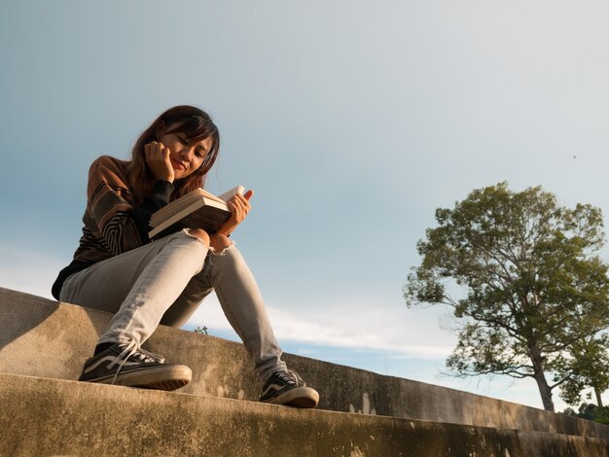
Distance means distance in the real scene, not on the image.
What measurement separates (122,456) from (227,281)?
937 mm

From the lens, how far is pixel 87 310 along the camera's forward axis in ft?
6.39

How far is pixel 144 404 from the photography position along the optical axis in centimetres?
126

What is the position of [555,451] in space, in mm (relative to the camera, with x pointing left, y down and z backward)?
(-1818, 1614, -3512)

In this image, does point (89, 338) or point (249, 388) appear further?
point (249, 388)

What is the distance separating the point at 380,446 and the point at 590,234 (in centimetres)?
1749

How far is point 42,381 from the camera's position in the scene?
3.67 ft

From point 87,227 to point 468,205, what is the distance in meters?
16.6

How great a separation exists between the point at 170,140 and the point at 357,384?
2.07m

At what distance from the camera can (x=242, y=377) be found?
2568 mm

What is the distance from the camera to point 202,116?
8.91ft

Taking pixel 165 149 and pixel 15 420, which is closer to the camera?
pixel 15 420

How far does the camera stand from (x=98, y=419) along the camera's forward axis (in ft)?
3.85

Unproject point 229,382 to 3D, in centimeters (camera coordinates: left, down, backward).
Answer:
(39, 79, -249)

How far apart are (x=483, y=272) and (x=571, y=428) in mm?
9978

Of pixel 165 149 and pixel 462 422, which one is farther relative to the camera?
pixel 462 422

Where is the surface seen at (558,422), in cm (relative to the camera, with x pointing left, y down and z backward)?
(-356, 271, -679)

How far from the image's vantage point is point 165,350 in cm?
218

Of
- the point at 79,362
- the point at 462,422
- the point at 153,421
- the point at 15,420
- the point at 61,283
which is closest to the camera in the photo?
the point at 15,420

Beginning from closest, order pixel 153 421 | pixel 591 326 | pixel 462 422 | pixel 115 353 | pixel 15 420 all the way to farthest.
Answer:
pixel 15 420
pixel 153 421
pixel 115 353
pixel 462 422
pixel 591 326

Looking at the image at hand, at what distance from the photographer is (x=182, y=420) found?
1.32 metres

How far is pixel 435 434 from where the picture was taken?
2363mm

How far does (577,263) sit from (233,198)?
53.5 ft
